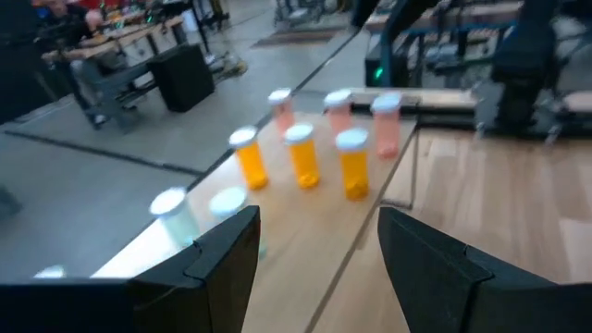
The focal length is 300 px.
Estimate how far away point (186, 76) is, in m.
3.192
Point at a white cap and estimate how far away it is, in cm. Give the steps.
Position in the image: (299, 133)
Edges: (284, 138), (312, 128)
Span in the image = sqrt((312 - 284)^2 + (138 - 128)^2) = 30 px
Actual span ≈ 2.8 cm
Depth = focal length * actual span / span in the image = 300 * 2.8 / 30 = 28.0 cm
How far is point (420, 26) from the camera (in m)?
1.419
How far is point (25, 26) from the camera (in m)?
3.317
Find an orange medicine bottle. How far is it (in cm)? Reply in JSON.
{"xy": [243, 138], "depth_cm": 29.0}
